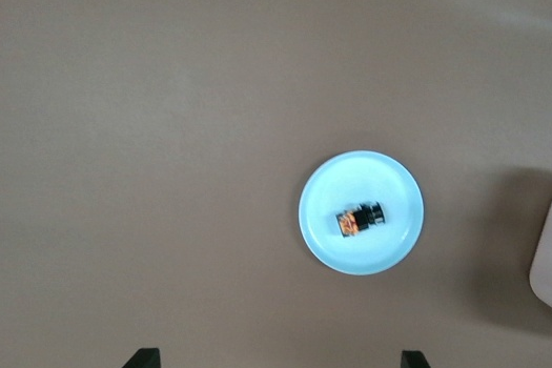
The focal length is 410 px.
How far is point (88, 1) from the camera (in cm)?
57.7
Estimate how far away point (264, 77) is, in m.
0.597
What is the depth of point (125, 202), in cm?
61.9
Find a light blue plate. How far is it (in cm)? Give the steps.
Pixel: (352, 178)
Endpoints: (299, 212), (423, 212)
Size in pixels = 423 - 299 = 124 px
Actual size ~ 18.7 cm
Depth = focal length * actual size / size in pixels = 410 * 18.7 / 124 = 61.8 cm
